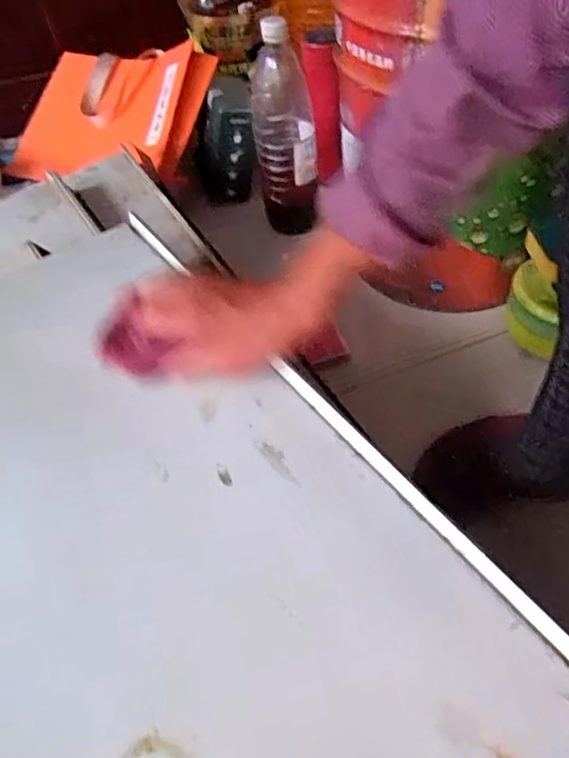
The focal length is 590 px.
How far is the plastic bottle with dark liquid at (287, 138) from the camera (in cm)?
79.1
